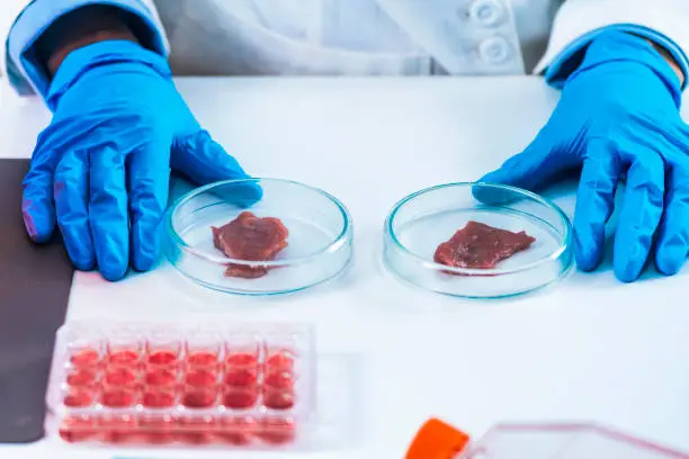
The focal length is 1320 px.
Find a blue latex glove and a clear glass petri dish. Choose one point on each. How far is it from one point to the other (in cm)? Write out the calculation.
Blue latex glove: pixel (115, 158), depth ≈ 74.5 cm
Clear glass petri dish: pixel (486, 209), depth ≈ 76.7 cm
Difference across the image ≈ 21.3 cm
Depth difference = 76.7 − 74.5 = 2.2 cm
Straight-line distance = √(difference across the image² + depth difference²) = √(21.3² + 2.2²) = 21.4 cm
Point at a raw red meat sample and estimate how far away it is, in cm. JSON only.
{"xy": [481, 246], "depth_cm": 72.6}
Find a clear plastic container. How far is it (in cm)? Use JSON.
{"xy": [184, 385], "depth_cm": 62.6}
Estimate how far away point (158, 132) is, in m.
0.764
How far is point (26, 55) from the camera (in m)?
0.852
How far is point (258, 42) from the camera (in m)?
0.903
